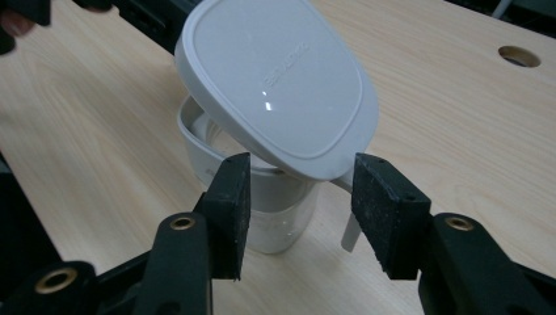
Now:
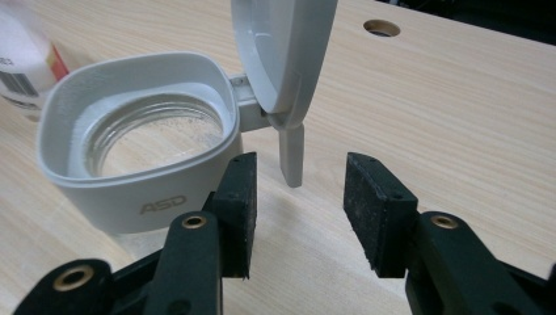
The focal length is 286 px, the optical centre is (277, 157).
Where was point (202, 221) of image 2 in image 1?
on the gripper
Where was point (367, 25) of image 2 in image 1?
[501, 51]
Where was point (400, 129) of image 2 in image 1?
[541, 170]
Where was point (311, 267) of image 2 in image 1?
hidden
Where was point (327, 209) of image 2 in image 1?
hidden
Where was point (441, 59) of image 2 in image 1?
out of view
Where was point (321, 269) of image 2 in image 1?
hidden
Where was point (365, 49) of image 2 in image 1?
[500, 77]
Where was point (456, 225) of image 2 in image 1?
on the gripper
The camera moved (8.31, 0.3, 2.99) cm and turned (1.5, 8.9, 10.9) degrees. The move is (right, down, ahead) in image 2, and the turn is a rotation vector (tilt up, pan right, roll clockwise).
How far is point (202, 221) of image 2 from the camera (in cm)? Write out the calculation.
Same point in image 1: it moves with the camera, so can't triangulate
Estimated depth ≈ 6.9 cm
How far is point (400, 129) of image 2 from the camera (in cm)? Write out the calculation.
Same point in image 1: (541, 170)
Lens distortion: small
Without the rotation = (541, 170) rotated by (-1.5, -8.9, -10.9) degrees = (467, 135)
Parallax in x = 467 - 400 = 67 px
Pixels from centre = 467 - 277 = 190 px
Depth = (focal length · move right - pixels from centre · move ahead) / parallax = (286 · 8.31 - 190 · 2.99) / 67 = (2376.66 - 568.1) / 67 = 1808.56 / 67 = 27.0 cm
